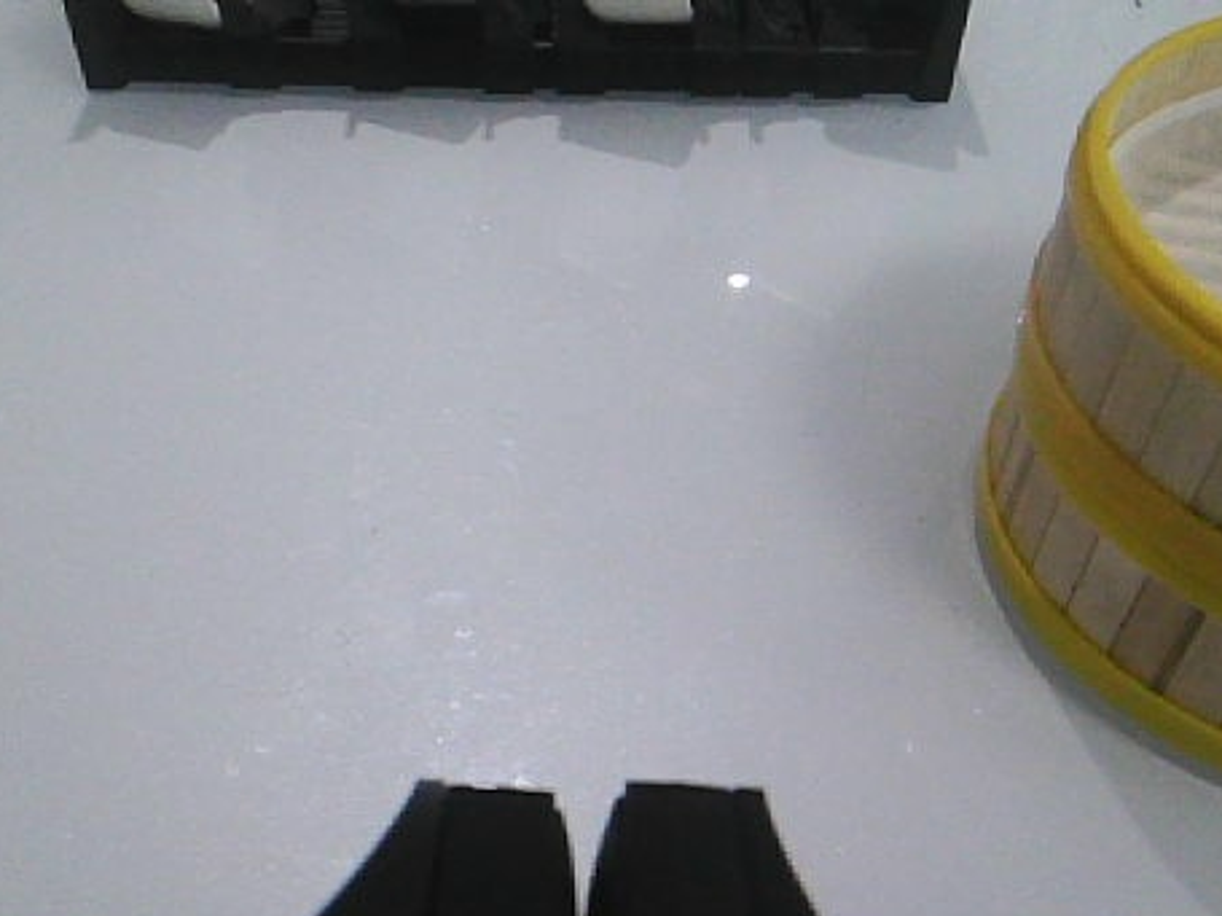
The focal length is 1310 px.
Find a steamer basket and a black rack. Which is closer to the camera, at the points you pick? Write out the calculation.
Steamer basket: at (1212, 498), depth ≈ 32.9 cm
Black rack: at (503, 47), depth ≈ 60.2 cm
Comparison: 32.9 < 60.2
Answer: steamer basket
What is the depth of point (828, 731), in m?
0.384
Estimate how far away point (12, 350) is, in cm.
49.2
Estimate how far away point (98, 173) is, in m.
0.571
